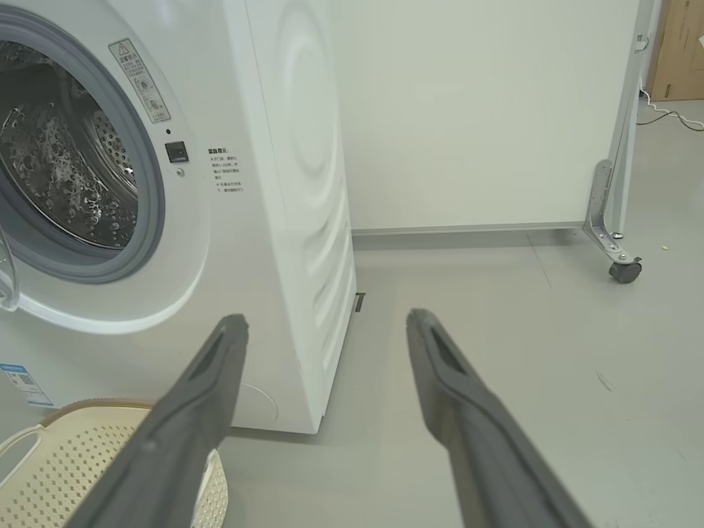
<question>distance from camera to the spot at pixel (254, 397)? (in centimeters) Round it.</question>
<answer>That's 58 cm.</answer>
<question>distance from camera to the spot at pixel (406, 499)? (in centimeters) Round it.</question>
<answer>That's 54 cm.</answer>
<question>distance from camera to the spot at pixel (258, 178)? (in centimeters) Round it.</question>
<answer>That's 40 cm.</answer>
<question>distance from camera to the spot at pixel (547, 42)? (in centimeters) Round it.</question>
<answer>That's 86 cm.</answer>
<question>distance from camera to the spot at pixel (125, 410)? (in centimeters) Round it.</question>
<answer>That's 56 cm.</answer>
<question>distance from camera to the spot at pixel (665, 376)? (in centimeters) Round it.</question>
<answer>That's 69 cm.</answer>
